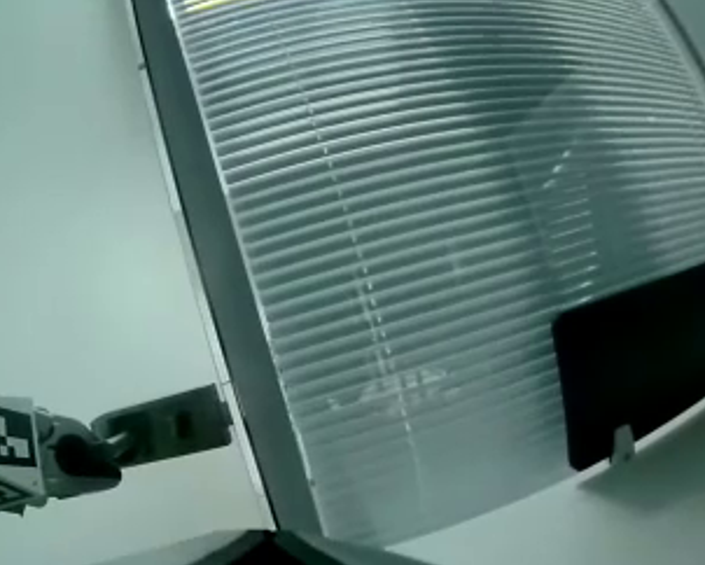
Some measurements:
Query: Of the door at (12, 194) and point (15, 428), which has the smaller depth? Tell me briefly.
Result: Point (15, 428) is the nearer one.
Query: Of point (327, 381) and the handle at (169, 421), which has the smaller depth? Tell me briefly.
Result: The handle at (169, 421) is the nearer one.
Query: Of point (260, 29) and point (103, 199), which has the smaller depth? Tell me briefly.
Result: Point (103, 199) is the nearer one.
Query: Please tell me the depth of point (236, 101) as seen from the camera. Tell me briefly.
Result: Roughly 482mm.
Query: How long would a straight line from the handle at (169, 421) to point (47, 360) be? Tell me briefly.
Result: ~237mm
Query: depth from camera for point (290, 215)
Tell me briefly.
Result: Roughly 471mm from the viewpoint.
